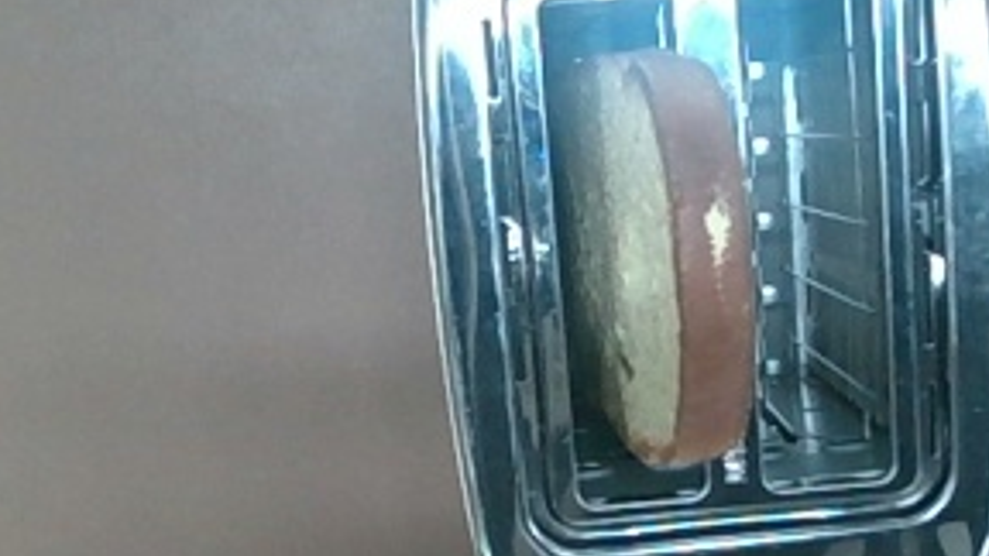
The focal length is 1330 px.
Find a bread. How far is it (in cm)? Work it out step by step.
Location: (647, 152)
Endpoints: (638, 52), (677, 465)
Apparent span = sqrt((677 - 638)^2 + (465 - 52)^2) = 415 px
True span: about 10.2 cm
Depth = focal length * true span / apparent span = 1330 * 10.2 / 415 = 32.7 cm
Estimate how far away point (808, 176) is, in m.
0.443
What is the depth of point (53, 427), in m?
0.557
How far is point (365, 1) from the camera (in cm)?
52.7
